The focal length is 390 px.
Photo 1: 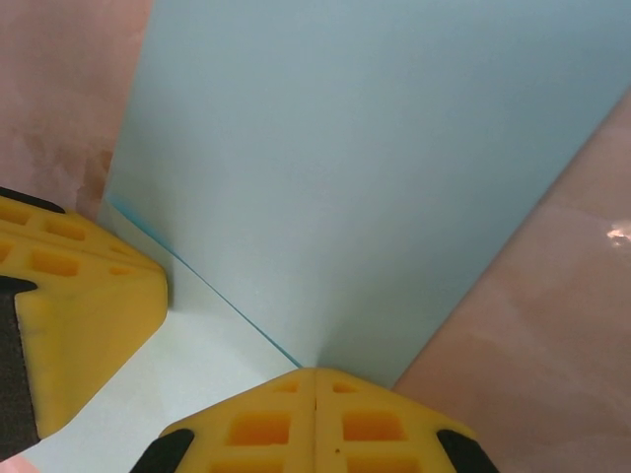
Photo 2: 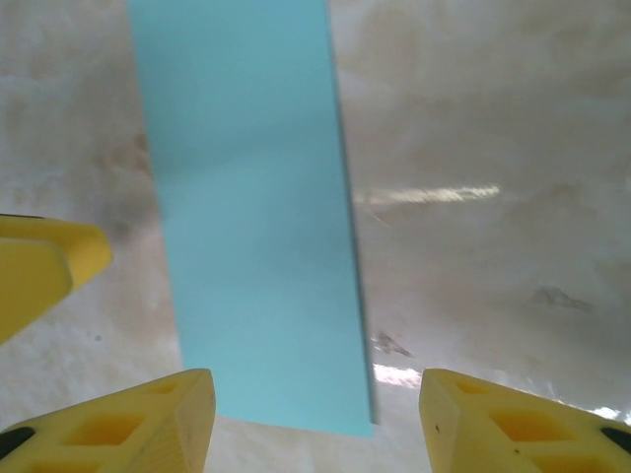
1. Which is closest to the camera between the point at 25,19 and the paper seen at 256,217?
the paper seen at 256,217
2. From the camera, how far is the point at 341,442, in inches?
5.8 inches
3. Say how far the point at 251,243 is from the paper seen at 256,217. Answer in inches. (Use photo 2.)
0.4 inches
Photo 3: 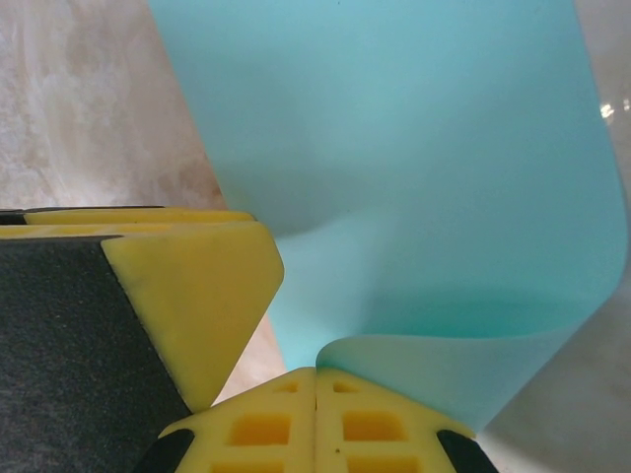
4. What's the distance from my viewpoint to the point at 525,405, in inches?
3.0 inches
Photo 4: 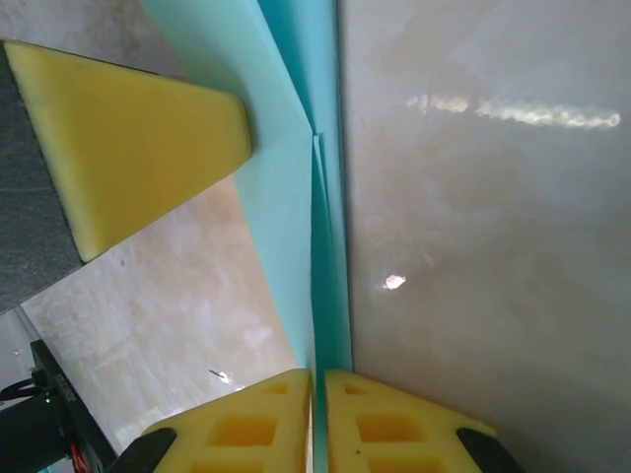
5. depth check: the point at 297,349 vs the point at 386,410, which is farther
the point at 297,349
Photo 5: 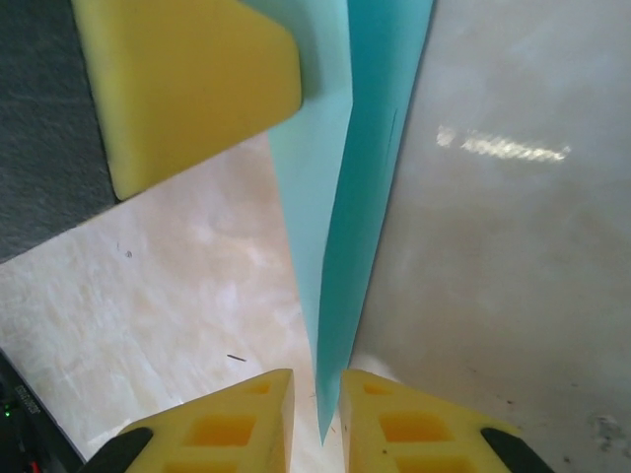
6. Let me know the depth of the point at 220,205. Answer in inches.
5.0 inches
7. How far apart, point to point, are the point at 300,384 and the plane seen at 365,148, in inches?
2.9 inches
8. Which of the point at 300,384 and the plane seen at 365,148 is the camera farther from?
the point at 300,384
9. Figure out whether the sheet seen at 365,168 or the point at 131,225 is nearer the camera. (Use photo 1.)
the sheet seen at 365,168
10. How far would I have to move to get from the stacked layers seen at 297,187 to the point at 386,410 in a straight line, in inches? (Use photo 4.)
1.8 inches
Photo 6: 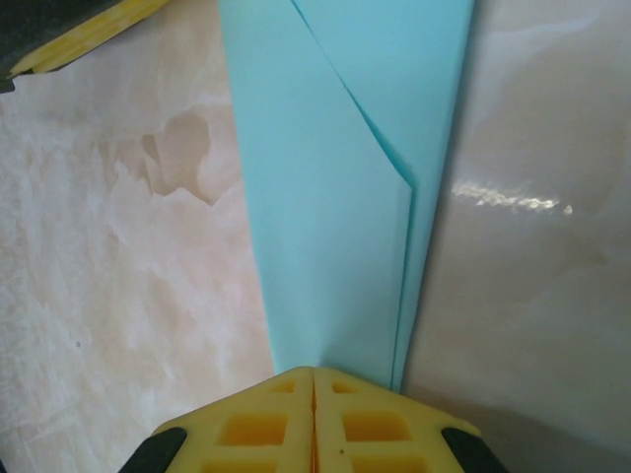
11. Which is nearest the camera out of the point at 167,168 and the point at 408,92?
the point at 408,92
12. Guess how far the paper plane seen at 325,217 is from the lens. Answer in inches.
3.5 inches
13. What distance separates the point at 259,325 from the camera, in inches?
4.2 inches
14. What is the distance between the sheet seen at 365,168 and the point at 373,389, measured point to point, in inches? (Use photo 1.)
1.8 inches
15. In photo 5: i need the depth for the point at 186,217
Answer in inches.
5.6 inches
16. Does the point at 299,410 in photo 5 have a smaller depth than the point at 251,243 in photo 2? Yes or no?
yes
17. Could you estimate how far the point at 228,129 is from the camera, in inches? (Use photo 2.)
6.1 inches
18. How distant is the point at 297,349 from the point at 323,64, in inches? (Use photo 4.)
2.6 inches
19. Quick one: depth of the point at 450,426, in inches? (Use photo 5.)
2.5 inches
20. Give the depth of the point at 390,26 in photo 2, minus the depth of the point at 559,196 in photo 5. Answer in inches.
1.9 inches
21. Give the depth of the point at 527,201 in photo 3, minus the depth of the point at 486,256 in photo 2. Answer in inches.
-1.9 inches
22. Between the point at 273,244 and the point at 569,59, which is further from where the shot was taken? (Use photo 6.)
the point at 273,244
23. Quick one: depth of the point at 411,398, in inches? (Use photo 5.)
2.9 inches
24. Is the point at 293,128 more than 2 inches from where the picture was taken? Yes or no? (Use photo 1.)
yes
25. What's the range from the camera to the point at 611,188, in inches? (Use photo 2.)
3.8 inches
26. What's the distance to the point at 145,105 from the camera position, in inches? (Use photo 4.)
2.6 inches
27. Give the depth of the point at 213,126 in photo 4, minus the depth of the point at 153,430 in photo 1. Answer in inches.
-1.8 inches
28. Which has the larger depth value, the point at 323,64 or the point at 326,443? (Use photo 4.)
the point at 326,443
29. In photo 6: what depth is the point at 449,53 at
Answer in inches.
2.7 inches
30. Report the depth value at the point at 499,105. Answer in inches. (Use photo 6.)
2.5 inches
